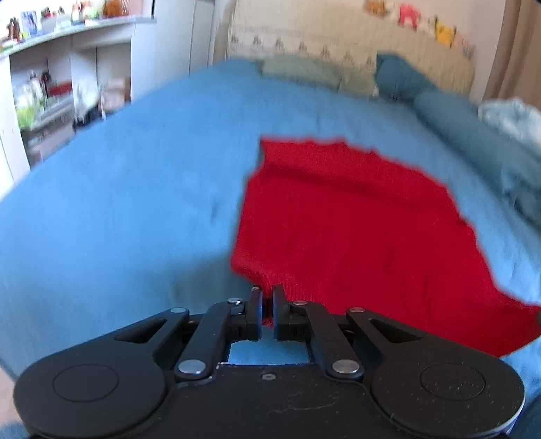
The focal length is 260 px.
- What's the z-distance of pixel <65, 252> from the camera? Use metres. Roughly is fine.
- Pixel <65, 252> sits about 0.23m away.
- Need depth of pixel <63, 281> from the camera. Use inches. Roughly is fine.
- About 8in.
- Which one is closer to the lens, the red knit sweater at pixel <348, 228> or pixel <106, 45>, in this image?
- The red knit sweater at pixel <348, 228> is closer to the camera.
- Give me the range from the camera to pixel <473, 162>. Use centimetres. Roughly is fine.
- Approximately 72cm.
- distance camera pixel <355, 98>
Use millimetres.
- Maybe 1147mm.
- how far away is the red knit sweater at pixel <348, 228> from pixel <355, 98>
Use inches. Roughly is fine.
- The distance is about 42in.
